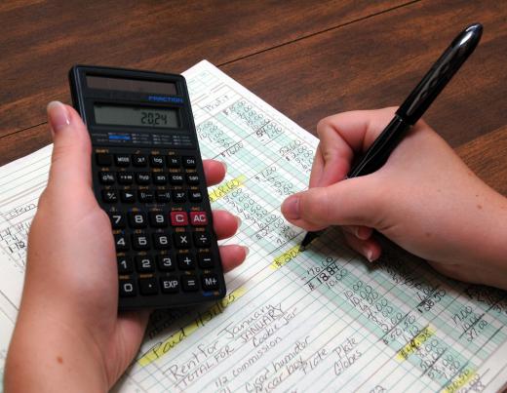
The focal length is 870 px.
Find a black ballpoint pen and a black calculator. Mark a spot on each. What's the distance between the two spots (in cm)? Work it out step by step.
Black ballpoint pen: pixel (413, 105), depth ≈ 45.5 cm
Black calculator: pixel (149, 184), depth ≈ 46.0 cm
Gap in the image plane ≈ 14.4 cm
Depth gap = 46.0 − 45.5 = 0.5 cm
Straight-line distance = √(gap in the image plane² + depth gap²) = √(14.4² + 0.5²) = 14.4 cm
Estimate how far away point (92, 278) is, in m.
0.404
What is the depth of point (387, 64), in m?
0.598
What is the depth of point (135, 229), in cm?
44.2
